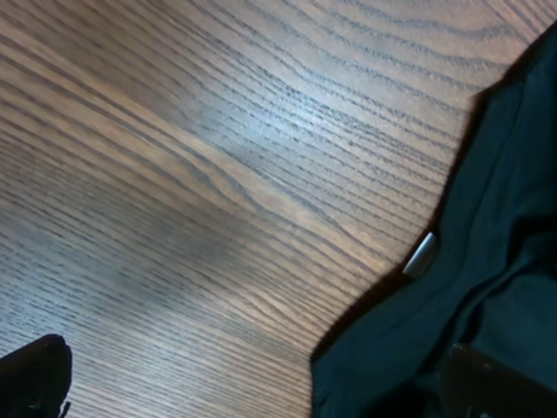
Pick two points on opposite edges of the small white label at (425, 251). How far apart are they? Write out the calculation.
Real size: about 2.5 cm
Edge pixels: (409, 275), (436, 238)
Size in the image = sqrt((436 - 409)^2 + (275 - 238)^2) = 46 px
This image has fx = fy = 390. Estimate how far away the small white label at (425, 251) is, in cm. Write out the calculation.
Depth = focal length * real size / size in the image = 390 * 2.5 / 46 = 21.2 cm
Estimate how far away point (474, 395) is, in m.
0.082
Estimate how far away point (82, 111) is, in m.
0.161
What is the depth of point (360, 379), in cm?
22.5
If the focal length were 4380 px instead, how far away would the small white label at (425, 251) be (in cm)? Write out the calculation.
Depth = focal length * real size / size in the image = 4380 * 2.5 / 46 = 238.0 cm
